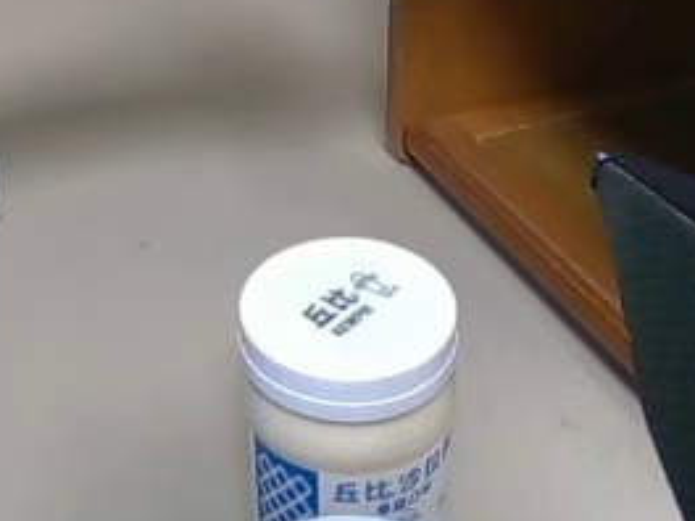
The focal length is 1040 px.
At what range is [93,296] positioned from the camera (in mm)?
391

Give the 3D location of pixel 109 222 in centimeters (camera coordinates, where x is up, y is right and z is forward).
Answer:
(1.6, -9.9, 42.7)

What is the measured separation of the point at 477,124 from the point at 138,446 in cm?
19.9

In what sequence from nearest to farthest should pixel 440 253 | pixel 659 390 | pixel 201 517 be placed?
1. pixel 659 390
2. pixel 201 517
3. pixel 440 253

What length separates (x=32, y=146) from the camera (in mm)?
470

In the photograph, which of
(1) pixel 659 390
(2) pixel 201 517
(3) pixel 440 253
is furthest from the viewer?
(3) pixel 440 253

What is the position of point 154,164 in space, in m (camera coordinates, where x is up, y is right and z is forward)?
(0.043, -0.087, 0.461)

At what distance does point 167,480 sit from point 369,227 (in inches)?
5.64

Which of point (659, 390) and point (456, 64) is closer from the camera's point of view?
point (659, 390)

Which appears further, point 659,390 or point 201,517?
point 201,517

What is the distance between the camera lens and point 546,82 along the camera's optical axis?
451 mm

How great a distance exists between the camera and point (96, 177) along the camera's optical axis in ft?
1.485

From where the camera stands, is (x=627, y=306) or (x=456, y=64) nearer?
(x=627, y=306)

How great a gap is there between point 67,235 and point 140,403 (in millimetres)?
104

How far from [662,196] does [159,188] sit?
36.5cm

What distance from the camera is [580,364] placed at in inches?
14.26

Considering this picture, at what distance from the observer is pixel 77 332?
0.374m

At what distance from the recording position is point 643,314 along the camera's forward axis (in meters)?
0.105

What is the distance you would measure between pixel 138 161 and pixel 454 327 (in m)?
0.254

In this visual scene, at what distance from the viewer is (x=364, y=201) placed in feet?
1.437

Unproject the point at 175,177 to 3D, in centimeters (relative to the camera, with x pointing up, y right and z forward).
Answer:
(3.6, -7.6, 45.3)

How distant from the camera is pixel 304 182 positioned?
17.69 inches

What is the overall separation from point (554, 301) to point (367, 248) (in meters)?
0.138
